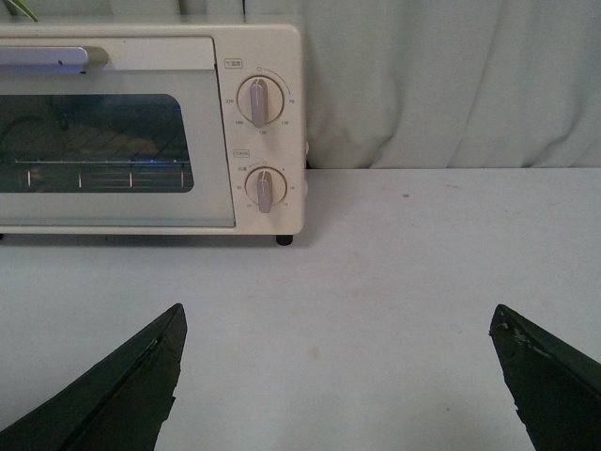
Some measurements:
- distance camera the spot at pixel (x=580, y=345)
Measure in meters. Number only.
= 0.277
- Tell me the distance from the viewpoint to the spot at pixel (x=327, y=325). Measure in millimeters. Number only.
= 295
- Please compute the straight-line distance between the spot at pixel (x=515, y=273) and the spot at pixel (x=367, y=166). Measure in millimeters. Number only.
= 271
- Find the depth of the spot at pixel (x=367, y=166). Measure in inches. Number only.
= 22.1
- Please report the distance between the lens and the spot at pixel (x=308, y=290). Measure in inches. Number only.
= 13.0
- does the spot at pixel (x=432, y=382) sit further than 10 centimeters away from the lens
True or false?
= true
